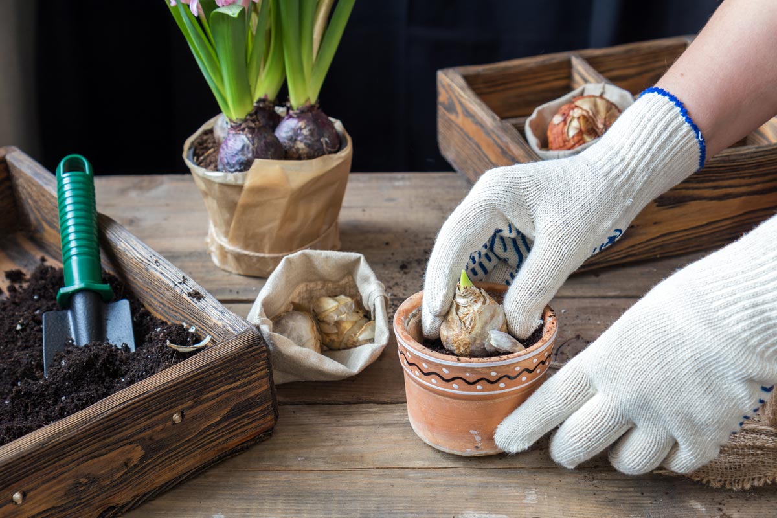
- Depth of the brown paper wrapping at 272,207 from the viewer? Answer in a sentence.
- The brown paper wrapping at 272,207 is at a depth of 81.9 cm.
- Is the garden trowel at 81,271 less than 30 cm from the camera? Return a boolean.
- false
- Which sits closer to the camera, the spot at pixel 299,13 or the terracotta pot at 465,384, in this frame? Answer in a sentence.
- The nearer to the camera, of the spot at pixel 299,13 and the terracotta pot at 465,384, is the terracotta pot at 465,384.
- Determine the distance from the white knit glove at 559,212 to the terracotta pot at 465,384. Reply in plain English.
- Straight-line distance, the white knit glove at 559,212 to the terracotta pot at 465,384: 12.6 cm.
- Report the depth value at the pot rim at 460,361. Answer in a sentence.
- Measured from the camera, the pot rim at 460,361 is 64.3 cm away.
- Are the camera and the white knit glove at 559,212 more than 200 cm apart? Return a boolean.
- false
